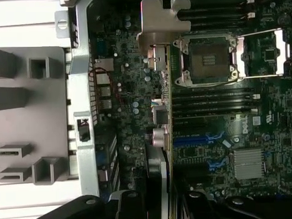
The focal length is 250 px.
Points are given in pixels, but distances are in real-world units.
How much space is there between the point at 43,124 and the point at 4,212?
0.160m

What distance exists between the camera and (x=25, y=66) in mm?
367

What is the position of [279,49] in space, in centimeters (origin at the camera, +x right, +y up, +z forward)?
(17.2, 7.7, 31.3)

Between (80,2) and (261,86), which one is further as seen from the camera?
(261,86)

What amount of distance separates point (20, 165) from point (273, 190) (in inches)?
15.42

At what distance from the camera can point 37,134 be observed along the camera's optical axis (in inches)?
14.81

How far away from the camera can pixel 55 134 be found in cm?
37.7

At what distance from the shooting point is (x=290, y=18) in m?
0.352

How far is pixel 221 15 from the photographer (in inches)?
13.82

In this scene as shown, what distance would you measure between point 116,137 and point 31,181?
0.153 m

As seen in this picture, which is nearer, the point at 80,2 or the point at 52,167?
the point at 80,2

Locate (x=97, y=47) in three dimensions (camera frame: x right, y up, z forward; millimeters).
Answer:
(-68, 87, 343)

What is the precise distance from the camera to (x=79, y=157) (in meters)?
0.215

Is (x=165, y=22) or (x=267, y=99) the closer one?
(x=165, y=22)

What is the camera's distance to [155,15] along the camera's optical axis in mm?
128

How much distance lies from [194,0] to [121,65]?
5.50 inches

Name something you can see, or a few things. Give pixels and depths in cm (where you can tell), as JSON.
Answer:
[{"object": "gpu", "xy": [160, 133]}, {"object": "CPU socket", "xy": [205, 61], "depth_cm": 35.6}]

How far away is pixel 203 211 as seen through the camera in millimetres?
94
